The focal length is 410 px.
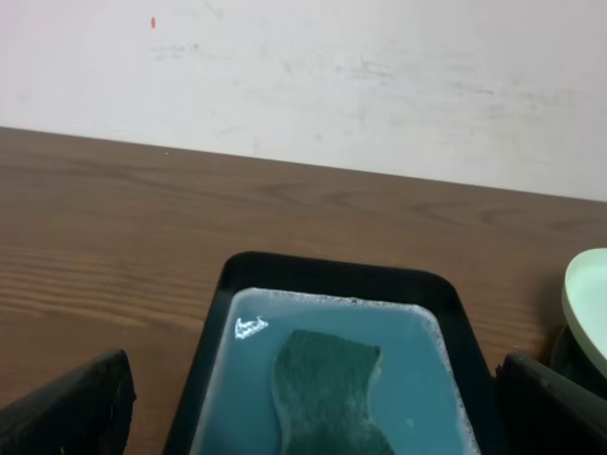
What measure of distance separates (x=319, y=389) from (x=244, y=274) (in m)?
0.13

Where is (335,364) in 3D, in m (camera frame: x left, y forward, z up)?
(-0.022, 0.274, -0.092)

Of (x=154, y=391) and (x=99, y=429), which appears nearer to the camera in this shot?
(x=99, y=429)

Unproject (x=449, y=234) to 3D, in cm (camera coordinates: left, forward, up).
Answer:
(-17.7, 49.2, -0.9)

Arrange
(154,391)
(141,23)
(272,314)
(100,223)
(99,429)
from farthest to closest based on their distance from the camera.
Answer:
(141,23) > (100,223) > (272,314) > (154,391) > (99,429)

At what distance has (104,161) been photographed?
54.5cm

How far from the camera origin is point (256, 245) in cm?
42.2

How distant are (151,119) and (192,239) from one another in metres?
0.26

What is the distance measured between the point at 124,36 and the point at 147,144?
145mm

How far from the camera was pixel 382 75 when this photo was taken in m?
0.55

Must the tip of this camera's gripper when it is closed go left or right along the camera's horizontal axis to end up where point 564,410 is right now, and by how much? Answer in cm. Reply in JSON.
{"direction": "right", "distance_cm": 4.4}

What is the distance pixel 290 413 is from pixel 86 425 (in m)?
0.18

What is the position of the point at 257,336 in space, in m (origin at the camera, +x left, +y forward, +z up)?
(0.035, 0.313, -0.083)

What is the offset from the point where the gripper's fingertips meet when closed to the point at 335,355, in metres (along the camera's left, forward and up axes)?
(-0.020, 0.186, -0.054)

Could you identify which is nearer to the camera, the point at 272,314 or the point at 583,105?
the point at 272,314

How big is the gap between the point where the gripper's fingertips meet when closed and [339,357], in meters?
0.20

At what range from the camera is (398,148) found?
597 mm

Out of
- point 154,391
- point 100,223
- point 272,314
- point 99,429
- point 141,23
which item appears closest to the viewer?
point 99,429

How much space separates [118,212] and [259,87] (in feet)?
0.82

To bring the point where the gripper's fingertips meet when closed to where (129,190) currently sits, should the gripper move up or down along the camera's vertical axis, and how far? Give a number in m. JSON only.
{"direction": "up", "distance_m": 0.078}

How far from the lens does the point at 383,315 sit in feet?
1.15

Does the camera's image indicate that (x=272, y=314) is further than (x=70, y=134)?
No

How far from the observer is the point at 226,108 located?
22.59 inches

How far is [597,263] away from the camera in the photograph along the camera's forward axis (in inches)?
15.04

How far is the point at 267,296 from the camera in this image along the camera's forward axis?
34.9 cm

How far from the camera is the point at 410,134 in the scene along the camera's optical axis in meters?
0.58

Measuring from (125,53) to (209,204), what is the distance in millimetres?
244
